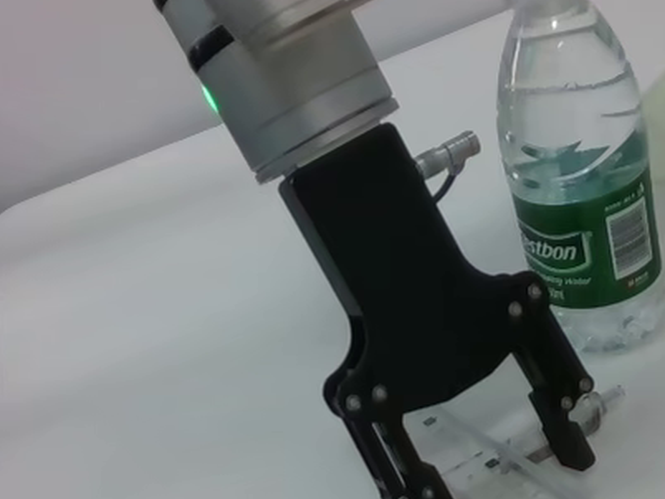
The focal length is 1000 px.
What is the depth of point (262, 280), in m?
0.598
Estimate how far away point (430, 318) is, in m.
0.341
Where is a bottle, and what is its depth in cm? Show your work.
Location: (573, 133)
Opposite edges: (504, 168), (647, 151)
Size in the image = √((647 - 504)² + (168 - 151)²) = 144 px
Actual size ≈ 5.8 cm
Depth = focal length · actual size / size in the image = 1000 · 5.8 / 144 = 40.3 cm
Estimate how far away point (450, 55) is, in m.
0.815
